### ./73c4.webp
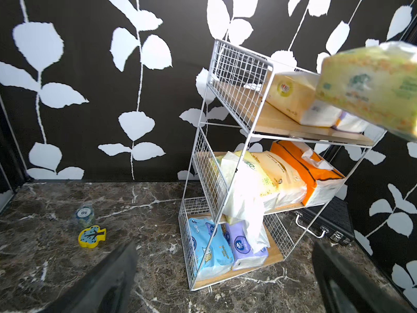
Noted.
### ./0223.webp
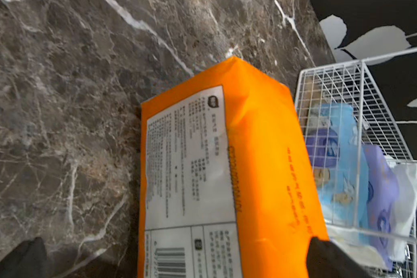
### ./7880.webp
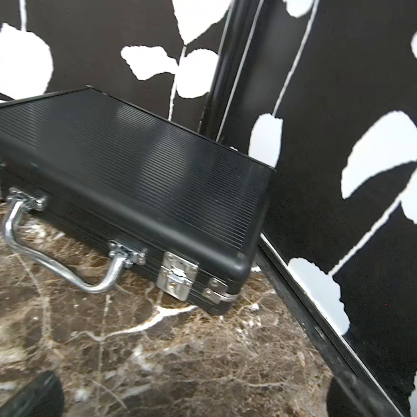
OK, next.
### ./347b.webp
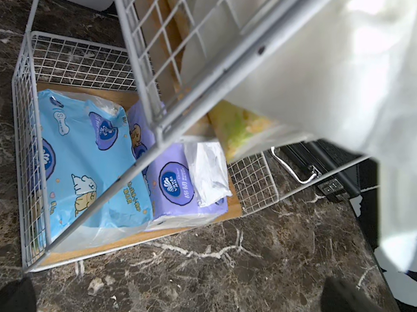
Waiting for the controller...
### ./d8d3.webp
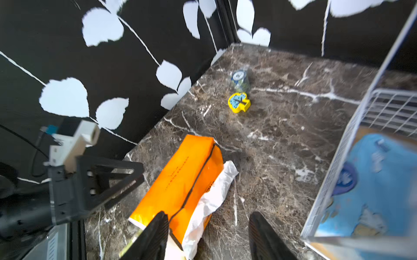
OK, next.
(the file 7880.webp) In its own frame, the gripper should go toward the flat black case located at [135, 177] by five centimetres left and two centimetres up.
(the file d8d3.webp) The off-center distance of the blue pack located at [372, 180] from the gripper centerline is nineteen centimetres right.
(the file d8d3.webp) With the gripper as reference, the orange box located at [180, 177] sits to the left.
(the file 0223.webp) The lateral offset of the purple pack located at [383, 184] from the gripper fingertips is twenty-seven centimetres right.
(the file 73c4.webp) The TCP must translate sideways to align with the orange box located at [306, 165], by seventeen centimetres right.
